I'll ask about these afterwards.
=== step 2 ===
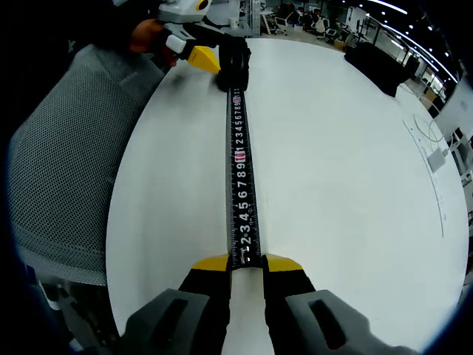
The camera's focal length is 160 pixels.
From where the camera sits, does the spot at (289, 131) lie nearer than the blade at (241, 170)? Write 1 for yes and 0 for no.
0
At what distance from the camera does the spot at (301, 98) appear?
Approximately 21.2 cm.
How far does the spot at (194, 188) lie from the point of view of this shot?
Approximately 15.4 cm.
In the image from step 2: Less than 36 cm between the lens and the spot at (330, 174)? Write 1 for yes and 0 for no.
1
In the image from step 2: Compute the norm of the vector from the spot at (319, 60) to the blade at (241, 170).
Approximately 42.1 cm.
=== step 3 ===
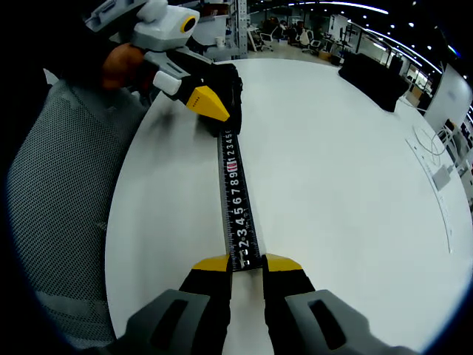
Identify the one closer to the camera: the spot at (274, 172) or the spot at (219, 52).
The spot at (274, 172).
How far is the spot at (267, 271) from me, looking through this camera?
Approximately 8.2 cm.
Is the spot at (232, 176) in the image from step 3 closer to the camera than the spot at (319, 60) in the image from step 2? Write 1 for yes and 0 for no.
1
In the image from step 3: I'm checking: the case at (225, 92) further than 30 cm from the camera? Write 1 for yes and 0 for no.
0
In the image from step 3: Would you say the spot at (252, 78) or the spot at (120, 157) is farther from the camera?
The spot at (252, 78).
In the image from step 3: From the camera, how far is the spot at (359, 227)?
Approximately 12.8 cm.
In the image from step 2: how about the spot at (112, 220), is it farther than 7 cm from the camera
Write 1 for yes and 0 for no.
1
